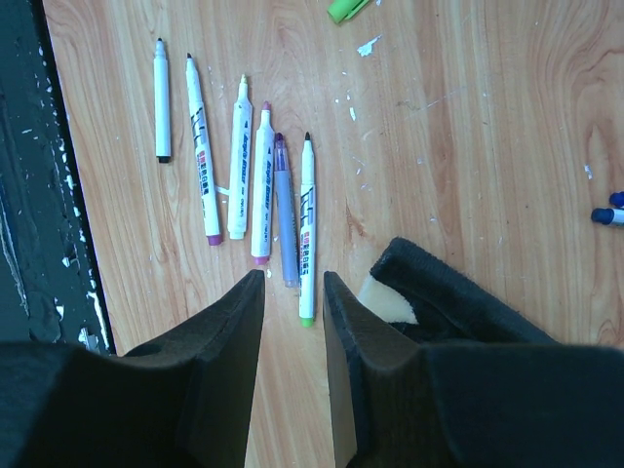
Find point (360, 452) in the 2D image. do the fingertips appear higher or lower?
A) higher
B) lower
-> A) higher
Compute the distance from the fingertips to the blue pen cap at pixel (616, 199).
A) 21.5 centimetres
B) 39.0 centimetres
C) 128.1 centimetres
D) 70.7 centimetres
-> A) 21.5 centimetres
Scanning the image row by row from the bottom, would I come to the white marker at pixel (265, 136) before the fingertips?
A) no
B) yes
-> A) no
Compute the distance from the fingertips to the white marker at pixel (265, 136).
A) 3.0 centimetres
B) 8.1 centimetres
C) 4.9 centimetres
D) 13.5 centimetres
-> D) 13.5 centimetres
